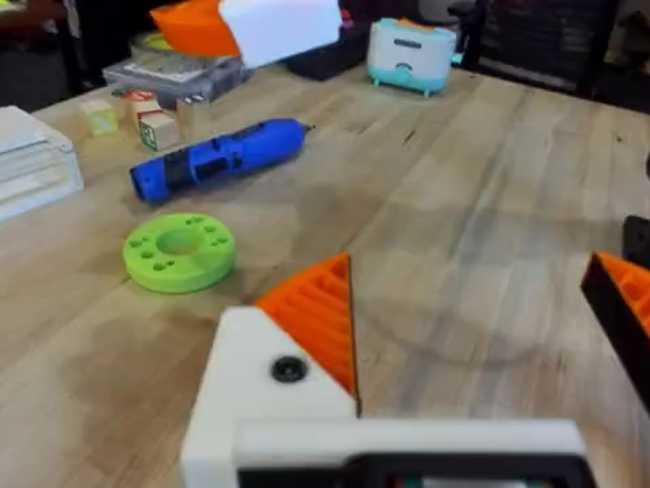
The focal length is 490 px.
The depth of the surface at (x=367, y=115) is 71 cm.
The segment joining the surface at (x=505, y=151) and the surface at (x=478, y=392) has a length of 41 cm.
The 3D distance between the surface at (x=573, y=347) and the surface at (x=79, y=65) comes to 279 cm.
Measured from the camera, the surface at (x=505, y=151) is 65 cm away.
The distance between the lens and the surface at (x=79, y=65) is 257 cm.
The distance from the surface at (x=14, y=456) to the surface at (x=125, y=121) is 44 cm.
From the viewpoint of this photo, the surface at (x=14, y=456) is 29 cm away.
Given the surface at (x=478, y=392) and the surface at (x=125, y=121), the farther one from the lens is the surface at (x=125, y=121).
